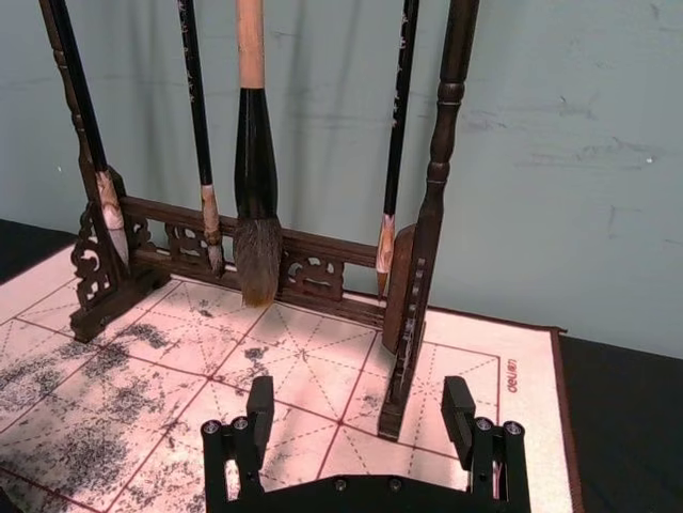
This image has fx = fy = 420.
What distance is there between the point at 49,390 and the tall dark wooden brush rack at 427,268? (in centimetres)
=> The distance of the point at 49,390 from the tall dark wooden brush rack at 427,268 is about 27.1 centimeters.
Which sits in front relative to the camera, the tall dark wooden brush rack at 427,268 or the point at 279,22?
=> Out of the tall dark wooden brush rack at 427,268 and the point at 279,22, closest to the camera is the tall dark wooden brush rack at 427,268.
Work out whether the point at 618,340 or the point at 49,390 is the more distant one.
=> Out of the point at 618,340 and the point at 49,390, the one further from the camera is the point at 618,340.
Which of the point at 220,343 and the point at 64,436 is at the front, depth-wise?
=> The nearer to the camera, of the point at 220,343 and the point at 64,436, is the point at 64,436.
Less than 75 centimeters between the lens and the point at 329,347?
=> Yes
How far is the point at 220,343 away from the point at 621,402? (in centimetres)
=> The point at 220,343 and the point at 621,402 are 29.9 centimeters apart.
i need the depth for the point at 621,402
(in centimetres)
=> The scene depth at the point at 621,402 is 29.5 centimeters.
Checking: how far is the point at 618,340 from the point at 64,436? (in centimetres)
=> Going straight from the point at 618,340 to the point at 64,436 covers 42.7 centimeters.
